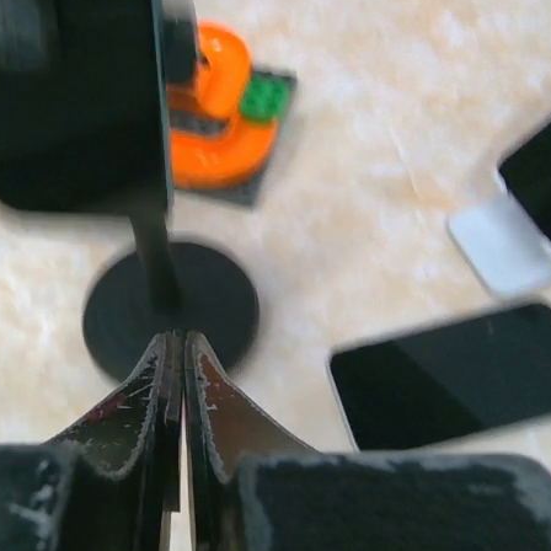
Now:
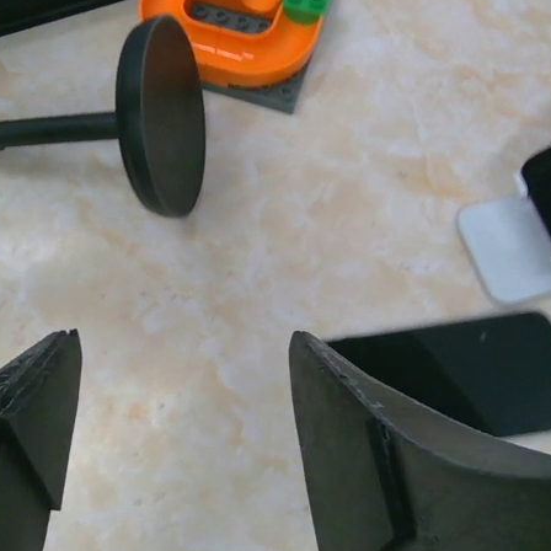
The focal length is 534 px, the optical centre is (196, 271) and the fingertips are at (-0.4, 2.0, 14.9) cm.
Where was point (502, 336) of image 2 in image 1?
[507, 327]
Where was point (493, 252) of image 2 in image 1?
[486, 251]
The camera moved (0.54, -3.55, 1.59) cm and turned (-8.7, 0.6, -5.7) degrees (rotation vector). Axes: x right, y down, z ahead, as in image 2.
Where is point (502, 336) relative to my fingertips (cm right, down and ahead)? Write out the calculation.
In image 1: (507, 327)
Lens distortion: small
Corrected for the turn = (507, 327) rotated by (8.7, -0.6, 5.7) degrees = (494, 276)
Parallax in y = 276 - 336 = -60 px
Pixels from centre = 276 - 271 = 5 px
Depth = (focal length · move down - pixels from centre · move ahead) / parallax = (534 · (-3.55) - 5 · 1.59) / (-60) = (-1895.7 - 7.95) / (-60) = -1903.65 / (-60) = 31.7 cm
Right of the camera ≈ 18.3 cm
Down from the camera ≈ 3.9 cm
From the fingertips = (right, down, depth) - fingertips = (18.3, 3.9, 31.7) - (-0.4, 2.0, 14.9) = (18.7, 1.9, 16.8) cm
Between the fingers? no
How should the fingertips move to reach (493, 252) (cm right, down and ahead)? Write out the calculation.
In image 1: (486, 251)
Lens distortion: small
Corrected for the turn = (486, 251) rotated by (8.7, -0.6, 5.7) degrees = (487, 198)
Parallax in y = 198 - 252 = -54 px
Pixels from centre = 198 - 271 = -73 px
Depth = (focal length · move down - pixels from centre · move ahead) / parallax = (534 · (-3.55) - (-73) · 1.59) / (-54) = (-1895.7 - (-116.07)) / (-54) = -1779.63 / (-54) = 33.0 cm
Right of the camera ≈ 18.6 cm
Down from the camera ≈ -1.2 cm
From the fingertips = (right, down, depth) - fingertips = (18.6, -1.2, 33.0) - (-0.4, 2.0, 14.9) = (19.0, -3.2, 18.1) cm
Between the fingers? no
